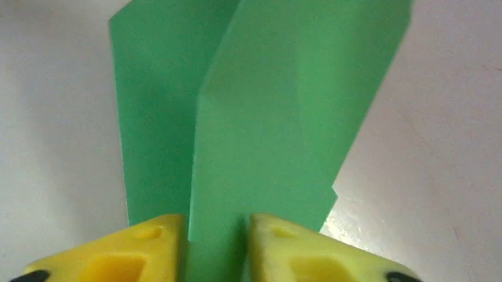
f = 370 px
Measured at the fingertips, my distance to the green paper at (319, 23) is 86 millimeters.
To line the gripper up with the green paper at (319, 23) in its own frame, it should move 38 millimeters right and 36 millimeters up.
